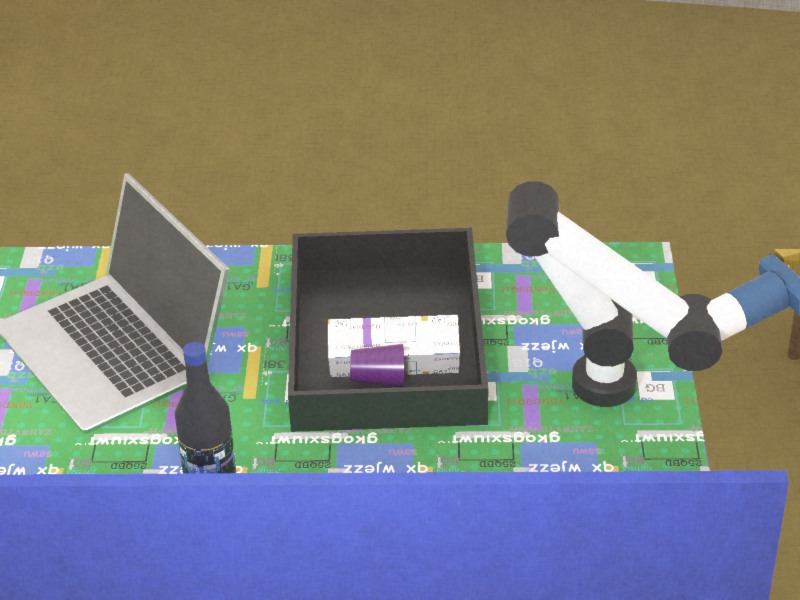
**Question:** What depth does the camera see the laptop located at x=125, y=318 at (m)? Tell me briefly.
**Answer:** 2.85 meters, roughly.

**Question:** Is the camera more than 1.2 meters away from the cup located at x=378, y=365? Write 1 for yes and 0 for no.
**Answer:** 1

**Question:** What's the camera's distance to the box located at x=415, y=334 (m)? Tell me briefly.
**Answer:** The camera is 2.70 meters from the box located at x=415, y=334.

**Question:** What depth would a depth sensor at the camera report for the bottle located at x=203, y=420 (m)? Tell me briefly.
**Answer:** The bottle located at x=203, y=420 sits about 2.38 meters away.

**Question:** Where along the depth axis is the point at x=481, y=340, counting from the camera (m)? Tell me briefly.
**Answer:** About 2.69 meters from the camera.

